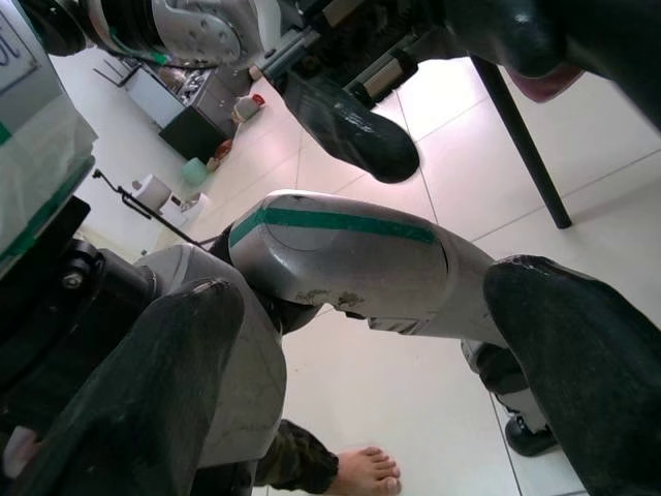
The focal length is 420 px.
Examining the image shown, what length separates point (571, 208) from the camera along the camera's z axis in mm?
867

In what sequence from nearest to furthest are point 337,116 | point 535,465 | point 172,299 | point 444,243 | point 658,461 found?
point 658,461
point 172,299
point 337,116
point 444,243
point 535,465

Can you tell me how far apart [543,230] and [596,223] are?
9.7cm

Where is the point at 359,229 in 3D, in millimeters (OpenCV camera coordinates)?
(19, -9, 263)

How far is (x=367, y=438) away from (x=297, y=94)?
0.85m

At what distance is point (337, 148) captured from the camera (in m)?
0.13

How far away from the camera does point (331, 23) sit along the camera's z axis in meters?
0.15

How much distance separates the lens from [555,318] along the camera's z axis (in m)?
0.08

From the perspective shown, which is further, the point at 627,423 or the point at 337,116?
the point at 337,116

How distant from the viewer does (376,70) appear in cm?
15.7

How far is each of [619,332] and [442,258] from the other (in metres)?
0.22

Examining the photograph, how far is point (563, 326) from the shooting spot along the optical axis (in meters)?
0.07

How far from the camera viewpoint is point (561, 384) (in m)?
0.07

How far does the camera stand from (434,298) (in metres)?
0.29

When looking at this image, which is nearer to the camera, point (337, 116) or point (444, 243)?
point (337, 116)

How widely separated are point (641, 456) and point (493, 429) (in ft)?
2.69

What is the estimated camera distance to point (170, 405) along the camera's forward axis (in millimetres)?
66

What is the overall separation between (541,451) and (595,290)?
736 millimetres

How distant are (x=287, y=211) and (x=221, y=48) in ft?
0.36

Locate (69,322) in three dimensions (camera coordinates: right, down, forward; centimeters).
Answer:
(-9.1, 2.7, 14.4)

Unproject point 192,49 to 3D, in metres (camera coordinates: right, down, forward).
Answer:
(-0.088, -0.124, 0.264)

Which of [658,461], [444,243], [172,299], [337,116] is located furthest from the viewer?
[444,243]

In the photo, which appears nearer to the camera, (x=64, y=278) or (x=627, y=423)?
(x=627, y=423)
